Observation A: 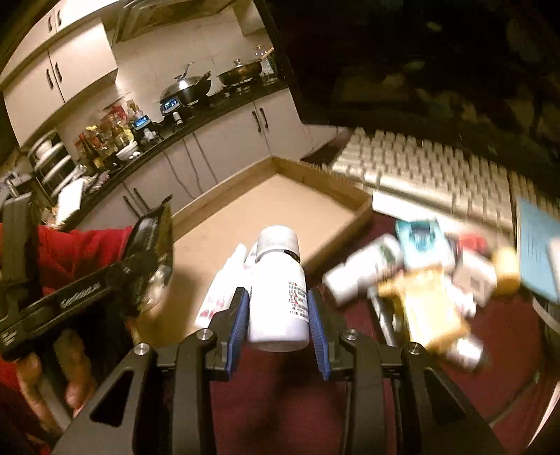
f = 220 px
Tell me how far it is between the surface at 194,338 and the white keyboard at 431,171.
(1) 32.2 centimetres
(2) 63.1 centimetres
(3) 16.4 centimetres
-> (1) 32.2 centimetres
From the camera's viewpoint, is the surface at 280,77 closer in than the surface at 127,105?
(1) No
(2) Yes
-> (1) No
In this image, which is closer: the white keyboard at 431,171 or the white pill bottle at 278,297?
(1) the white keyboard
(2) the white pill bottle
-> (2) the white pill bottle
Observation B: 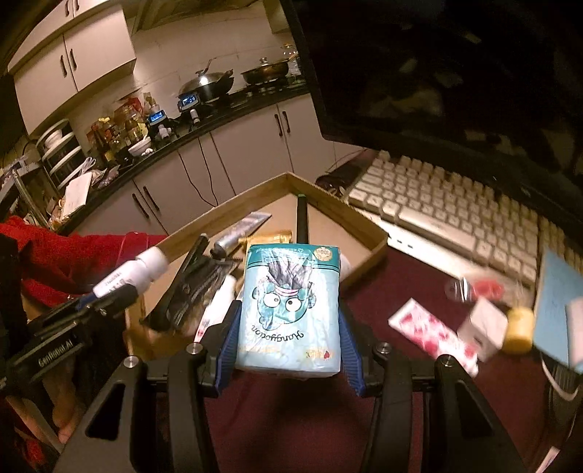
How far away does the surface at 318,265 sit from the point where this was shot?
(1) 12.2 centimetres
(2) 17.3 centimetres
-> (1) 12.2 centimetres
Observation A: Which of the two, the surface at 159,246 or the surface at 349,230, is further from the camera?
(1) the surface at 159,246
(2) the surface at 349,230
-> (2) the surface at 349,230
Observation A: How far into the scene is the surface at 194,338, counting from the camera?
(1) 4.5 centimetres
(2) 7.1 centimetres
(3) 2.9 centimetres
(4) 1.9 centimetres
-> (2) 7.1 centimetres
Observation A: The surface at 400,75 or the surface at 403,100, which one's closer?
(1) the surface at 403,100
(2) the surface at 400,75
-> (2) the surface at 400,75
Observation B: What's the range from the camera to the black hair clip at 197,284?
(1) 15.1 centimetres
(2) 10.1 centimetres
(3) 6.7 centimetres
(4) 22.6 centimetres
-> (4) 22.6 centimetres
